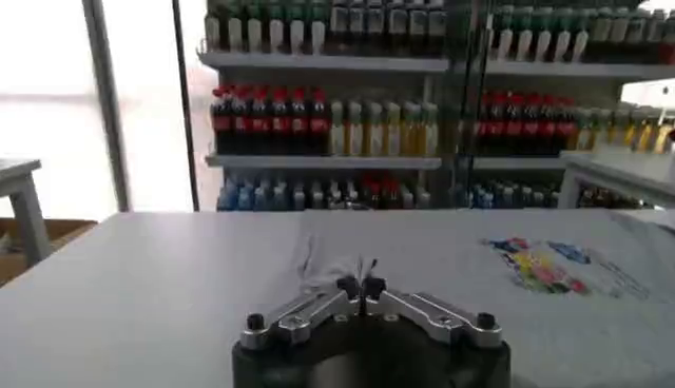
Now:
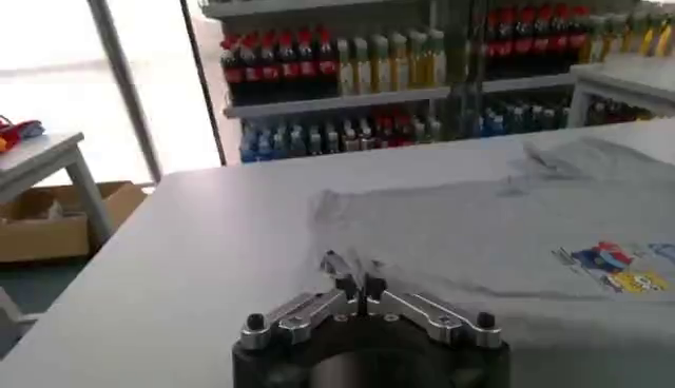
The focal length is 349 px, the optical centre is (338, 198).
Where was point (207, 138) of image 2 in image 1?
[184, 187]
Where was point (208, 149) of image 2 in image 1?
[184, 198]
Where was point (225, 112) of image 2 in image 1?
[206, 159]
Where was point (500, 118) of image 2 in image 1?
[490, 196]
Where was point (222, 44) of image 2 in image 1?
[214, 92]
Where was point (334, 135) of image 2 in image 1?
[319, 195]
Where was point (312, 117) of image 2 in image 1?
[298, 175]
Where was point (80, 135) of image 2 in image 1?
[36, 163]
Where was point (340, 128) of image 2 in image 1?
[326, 188]
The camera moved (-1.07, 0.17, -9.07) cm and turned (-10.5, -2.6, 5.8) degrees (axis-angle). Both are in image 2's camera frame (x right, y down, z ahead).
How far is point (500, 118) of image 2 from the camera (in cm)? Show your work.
In image 1: (490, 196)
Lens distortion: small
Corrected for the turn = (490, 196) rotated by (10.5, 2.6, -5.8) degrees = (509, 114)
Shift in x = 509 - 500 = 9 px, too small to triangulate
Estimated depth ~ 145.4 cm
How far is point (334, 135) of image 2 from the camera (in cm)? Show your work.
In image 1: (319, 195)
Lens distortion: small
Corrected for the turn = (319, 195) rotated by (10.5, 2.6, -5.8) degrees = (331, 132)
Shift in x = 331 - 334 = -3 px, too small to triangulate
Estimated depth ~ 144.5 cm
